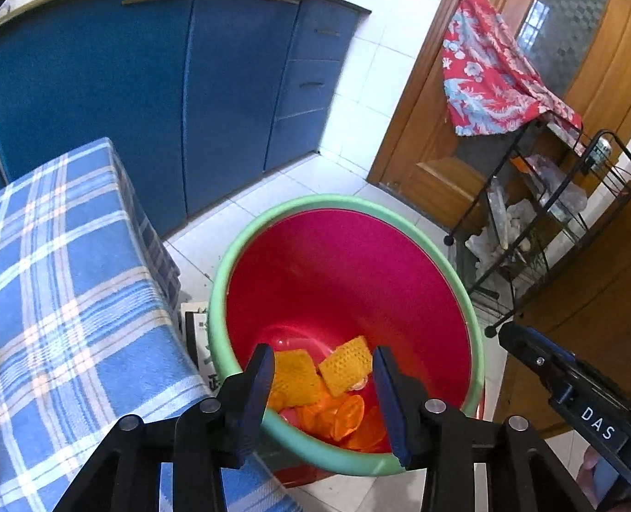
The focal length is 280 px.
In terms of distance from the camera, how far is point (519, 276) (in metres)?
0.979

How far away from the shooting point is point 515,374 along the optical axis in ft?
2.386

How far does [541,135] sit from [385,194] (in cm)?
77.0

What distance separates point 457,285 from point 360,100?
1.116 meters

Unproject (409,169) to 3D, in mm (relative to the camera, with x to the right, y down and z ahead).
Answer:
(415, -391, 1176)

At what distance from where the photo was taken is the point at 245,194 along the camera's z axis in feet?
3.504

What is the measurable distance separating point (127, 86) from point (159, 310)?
569 millimetres

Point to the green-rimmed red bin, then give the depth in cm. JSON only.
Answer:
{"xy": [434, 258], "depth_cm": 28.5}

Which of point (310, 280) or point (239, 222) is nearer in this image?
point (310, 280)

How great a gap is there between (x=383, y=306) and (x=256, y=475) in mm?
278

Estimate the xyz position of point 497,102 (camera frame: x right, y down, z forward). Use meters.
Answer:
(0.586, -0.524, 0.691)

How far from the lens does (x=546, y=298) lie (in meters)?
0.792

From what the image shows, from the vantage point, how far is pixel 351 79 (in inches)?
42.19

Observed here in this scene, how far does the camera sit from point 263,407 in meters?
0.091

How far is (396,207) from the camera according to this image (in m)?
1.248

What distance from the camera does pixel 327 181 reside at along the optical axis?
1254 millimetres

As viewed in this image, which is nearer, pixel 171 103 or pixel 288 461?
pixel 288 461

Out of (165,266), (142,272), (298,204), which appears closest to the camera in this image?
(142,272)
